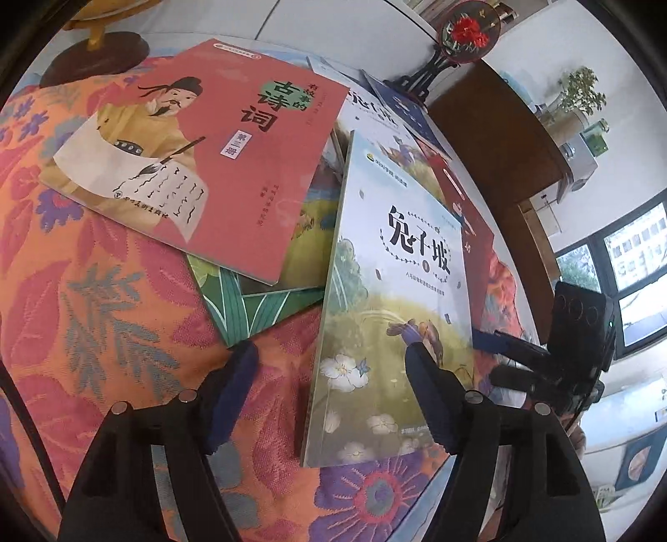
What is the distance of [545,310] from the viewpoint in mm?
465

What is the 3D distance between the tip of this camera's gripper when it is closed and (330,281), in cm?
3.4

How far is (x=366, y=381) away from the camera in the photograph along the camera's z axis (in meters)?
0.137

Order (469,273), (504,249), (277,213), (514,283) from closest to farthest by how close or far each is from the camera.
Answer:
(277,213), (469,273), (514,283), (504,249)

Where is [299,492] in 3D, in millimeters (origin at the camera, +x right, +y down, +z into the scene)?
(-16, 111, 97)

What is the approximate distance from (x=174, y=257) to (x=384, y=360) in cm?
13.0

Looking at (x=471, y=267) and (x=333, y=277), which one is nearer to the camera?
(x=333, y=277)

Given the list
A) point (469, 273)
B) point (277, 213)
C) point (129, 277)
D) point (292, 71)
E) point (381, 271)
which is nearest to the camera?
point (129, 277)

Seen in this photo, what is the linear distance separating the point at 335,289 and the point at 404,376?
74 millimetres

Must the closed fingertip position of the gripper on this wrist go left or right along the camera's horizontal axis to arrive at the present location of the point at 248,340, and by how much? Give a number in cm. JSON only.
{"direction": "left", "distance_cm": 3.9}

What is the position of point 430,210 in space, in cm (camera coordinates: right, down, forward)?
(9.5, -6.4, 22.6)

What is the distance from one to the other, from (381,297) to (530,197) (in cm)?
57.1

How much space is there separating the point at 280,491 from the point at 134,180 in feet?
0.575

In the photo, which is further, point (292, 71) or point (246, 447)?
point (292, 71)

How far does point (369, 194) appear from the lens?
174mm

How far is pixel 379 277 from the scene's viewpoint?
0.527 feet

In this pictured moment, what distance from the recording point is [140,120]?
10.5cm

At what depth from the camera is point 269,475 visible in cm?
9.4

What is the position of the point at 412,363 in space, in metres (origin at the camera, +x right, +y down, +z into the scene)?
(0.036, 0.038, 0.104)

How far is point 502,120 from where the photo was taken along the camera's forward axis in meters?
0.441

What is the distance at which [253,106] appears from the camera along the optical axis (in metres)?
0.152

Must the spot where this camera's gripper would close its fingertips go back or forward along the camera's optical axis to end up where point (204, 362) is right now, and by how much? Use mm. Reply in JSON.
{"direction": "back", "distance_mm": 29}

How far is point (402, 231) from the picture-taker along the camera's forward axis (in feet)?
0.611

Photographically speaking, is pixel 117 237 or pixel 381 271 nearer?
pixel 117 237

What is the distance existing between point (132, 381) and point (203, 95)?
0.607ft

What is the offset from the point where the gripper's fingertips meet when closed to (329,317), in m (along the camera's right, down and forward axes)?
(0.000, -0.014, 0.005)

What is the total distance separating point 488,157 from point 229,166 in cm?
64.0
